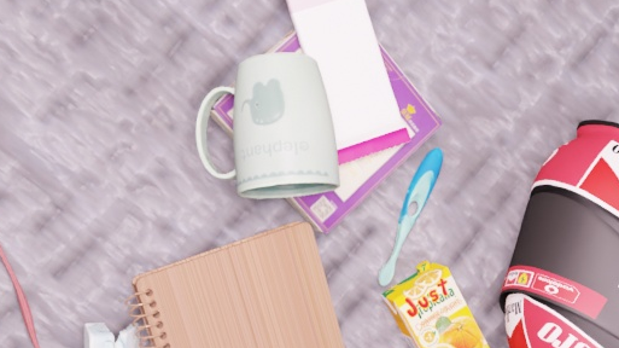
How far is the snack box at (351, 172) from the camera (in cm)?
95.0
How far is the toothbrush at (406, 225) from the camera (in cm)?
100.5
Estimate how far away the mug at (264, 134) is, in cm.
87.9
